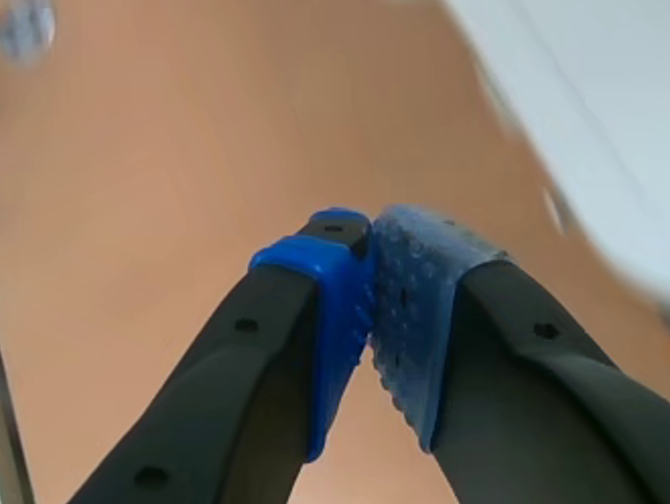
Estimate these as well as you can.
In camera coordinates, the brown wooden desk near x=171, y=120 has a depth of 66 cm.
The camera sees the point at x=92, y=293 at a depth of 65 cm.
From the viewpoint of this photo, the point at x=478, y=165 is 56 cm away.
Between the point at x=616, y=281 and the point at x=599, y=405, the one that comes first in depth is the point at x=599, y=405.
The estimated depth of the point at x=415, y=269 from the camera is 11 cm.
